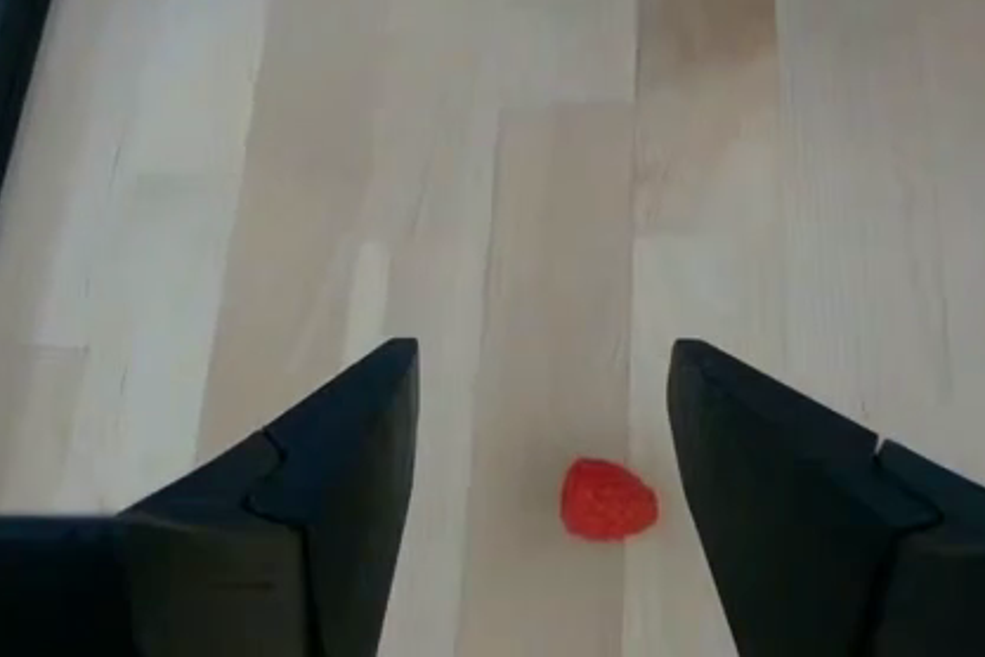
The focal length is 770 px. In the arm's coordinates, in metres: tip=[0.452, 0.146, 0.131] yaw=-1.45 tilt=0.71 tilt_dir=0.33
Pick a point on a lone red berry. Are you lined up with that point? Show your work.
Lone red berry: at (608, 499)
Going straight down, the gripper lands at: (591, 445)
Offset right in the image ~ 0.005 m
Offset up in the image ~ -0.017 m
Image right, in the arm's axes = (cos(yaw), sin(yaw)) = (cos(-1.45), sin(-1.45)) = (0.121, -0.993)
Image up, in the arm's axes = (-sin(yaw), cos(yaw)) = (0.993, 0.121)
Move = offset right * image right + offset up * image up = 0.005 * (0.121, -0.993) + (-0.017) * (0.993, 0.121) = (-0.016, -0.007) m
Target = tip + move = (0.452, 0.146) + (-0.016, -0.007) = (0.436, 0.139) m
Distance to move = sqrt((-0.016)**2 + (-0.007)**2) = 0.017 m
Lined up (within 0.02 m)? 0.017 < 0.02, so yes
